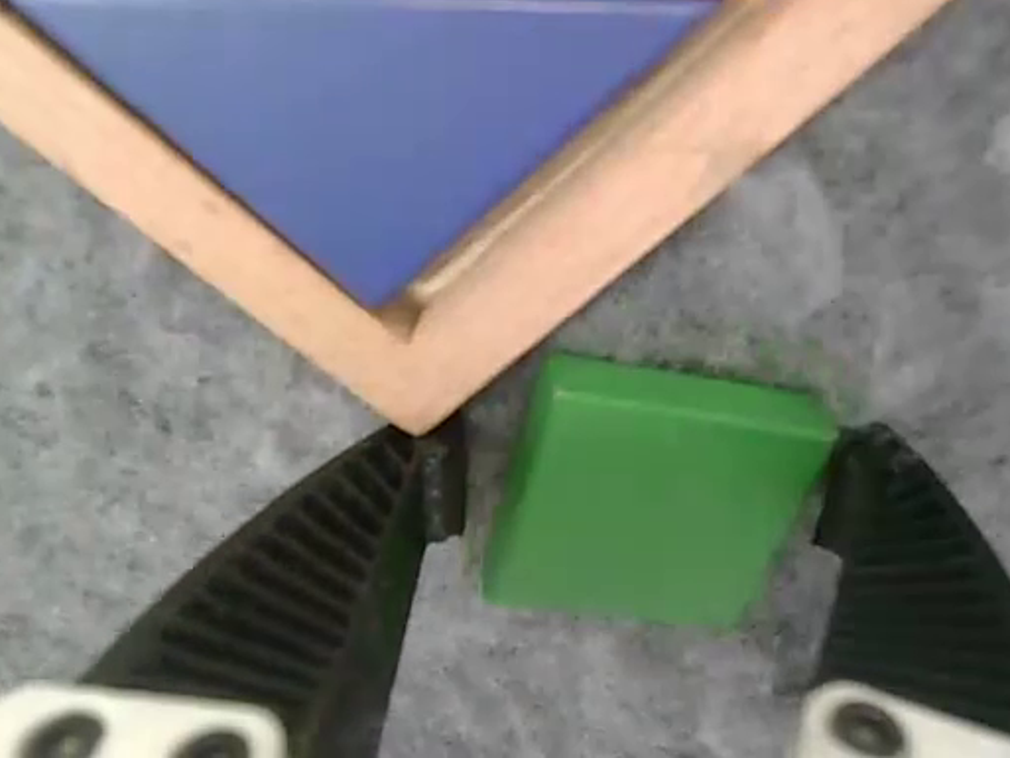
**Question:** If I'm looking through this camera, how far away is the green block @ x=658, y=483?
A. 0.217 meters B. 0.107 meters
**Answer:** B.

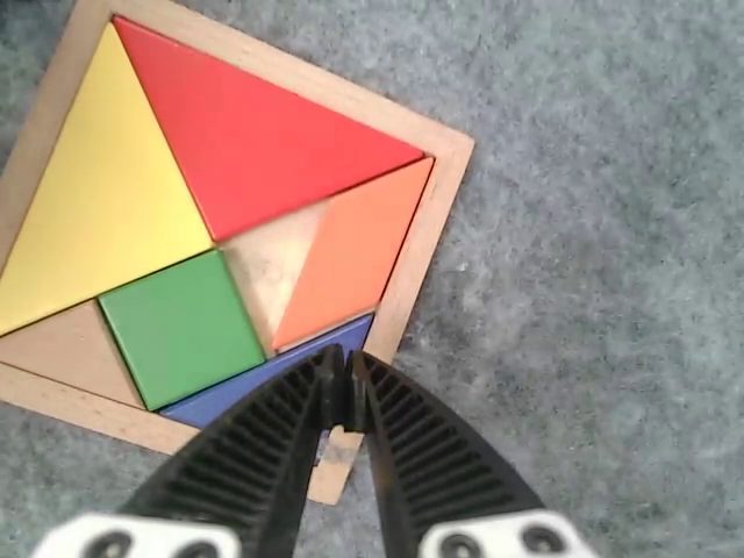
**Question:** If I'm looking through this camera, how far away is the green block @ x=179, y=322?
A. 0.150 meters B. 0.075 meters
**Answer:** A.

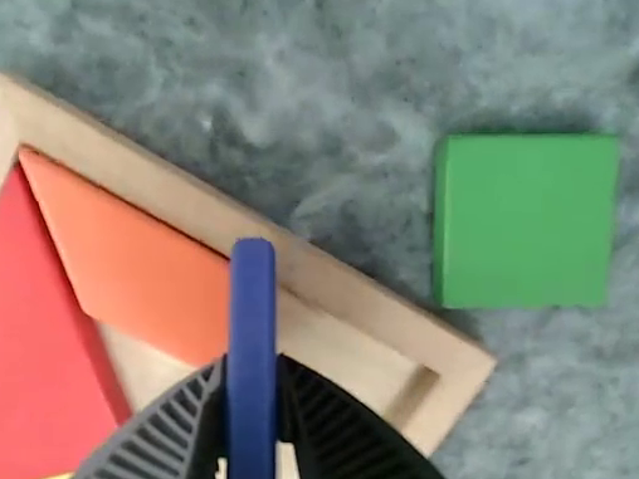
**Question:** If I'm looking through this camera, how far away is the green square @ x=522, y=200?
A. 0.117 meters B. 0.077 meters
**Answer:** A.

